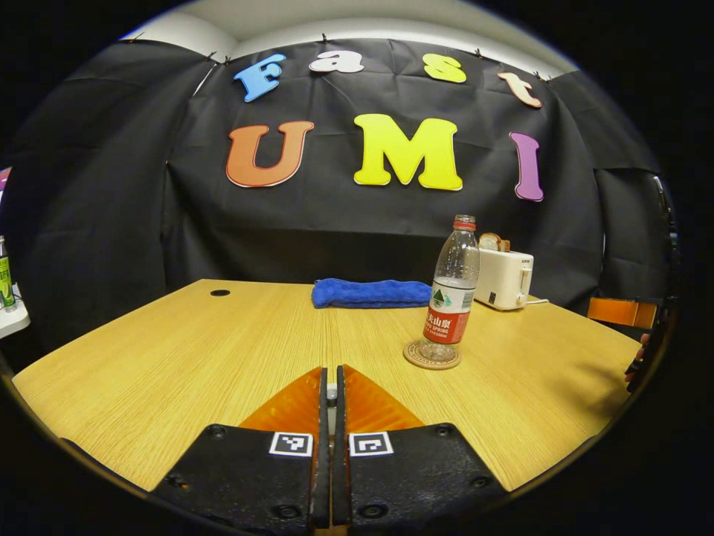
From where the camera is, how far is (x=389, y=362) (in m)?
0.291

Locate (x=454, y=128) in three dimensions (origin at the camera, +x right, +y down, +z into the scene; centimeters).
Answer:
(34.7, -53.8, 63.2)

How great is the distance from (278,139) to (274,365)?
2.580 feet

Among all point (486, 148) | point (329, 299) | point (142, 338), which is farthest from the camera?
point (486, 148)

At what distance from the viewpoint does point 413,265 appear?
70.2cm

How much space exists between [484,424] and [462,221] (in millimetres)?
258

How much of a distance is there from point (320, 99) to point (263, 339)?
0.905 metres

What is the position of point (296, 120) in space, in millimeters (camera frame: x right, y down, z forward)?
(-200, -597, 675)

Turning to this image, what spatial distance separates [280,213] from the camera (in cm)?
67.9

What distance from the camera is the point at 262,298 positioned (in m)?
0.535

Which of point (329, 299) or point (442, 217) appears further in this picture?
point (442, 217)

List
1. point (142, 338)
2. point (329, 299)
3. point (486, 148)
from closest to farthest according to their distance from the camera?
point (142, 338) → point (329, 299) → point (486, 148)

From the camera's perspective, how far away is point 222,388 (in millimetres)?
191

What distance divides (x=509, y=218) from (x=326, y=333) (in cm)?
70.2

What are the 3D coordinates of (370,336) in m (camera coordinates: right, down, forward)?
(0.024, 0.127, 0.377)

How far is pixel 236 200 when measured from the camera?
26.65 inches

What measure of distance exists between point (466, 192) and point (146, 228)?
1.082 meters

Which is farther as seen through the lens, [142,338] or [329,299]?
[329,299]

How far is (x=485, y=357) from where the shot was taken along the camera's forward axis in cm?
29.1

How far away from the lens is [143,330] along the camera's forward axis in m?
0.260

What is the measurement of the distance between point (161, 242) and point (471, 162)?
3.670 feet

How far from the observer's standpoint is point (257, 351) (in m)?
0.287
